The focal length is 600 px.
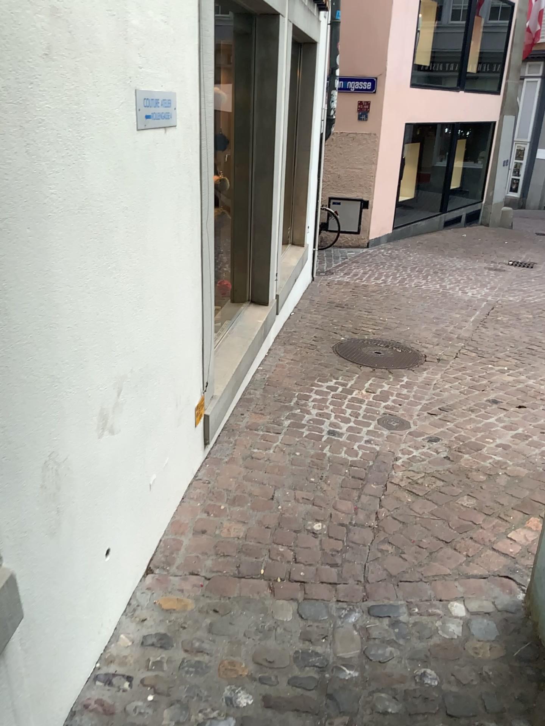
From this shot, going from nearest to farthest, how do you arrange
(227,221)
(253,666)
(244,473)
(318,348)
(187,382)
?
(253,666) < (187,382) < (244,473) < (227,221) < (318,348)

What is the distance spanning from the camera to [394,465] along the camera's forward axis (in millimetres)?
3096

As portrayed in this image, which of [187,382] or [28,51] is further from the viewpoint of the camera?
[187,382]

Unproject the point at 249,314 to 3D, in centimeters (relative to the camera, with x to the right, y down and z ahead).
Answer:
(-15, -29, 432)

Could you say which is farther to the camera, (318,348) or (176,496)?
(318,348)

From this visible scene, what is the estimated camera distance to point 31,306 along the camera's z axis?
126 centimetres

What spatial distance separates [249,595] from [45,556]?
3.19 feet

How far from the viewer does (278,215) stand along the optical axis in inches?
172

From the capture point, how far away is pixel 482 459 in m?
3.14

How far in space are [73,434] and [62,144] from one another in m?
0.70

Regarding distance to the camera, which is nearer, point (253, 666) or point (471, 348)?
point (253, 666)

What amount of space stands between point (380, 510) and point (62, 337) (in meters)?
1.78

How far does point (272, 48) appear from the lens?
12.8 feet

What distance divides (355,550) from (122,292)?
4.63 feet

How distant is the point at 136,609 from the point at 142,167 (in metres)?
1.45

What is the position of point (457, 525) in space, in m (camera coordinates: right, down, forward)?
(0.80, 0.73, 2.59)

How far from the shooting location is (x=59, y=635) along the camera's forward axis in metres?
1.59

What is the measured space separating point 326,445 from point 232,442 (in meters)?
0.51

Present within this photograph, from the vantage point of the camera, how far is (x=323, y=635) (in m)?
2.00

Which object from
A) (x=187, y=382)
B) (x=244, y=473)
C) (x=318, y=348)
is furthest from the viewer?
(x=318, y=348)

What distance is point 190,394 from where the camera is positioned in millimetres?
2732

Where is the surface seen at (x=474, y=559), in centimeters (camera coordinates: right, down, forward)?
(80, 80, 238)

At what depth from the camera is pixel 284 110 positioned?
4055 millimetres
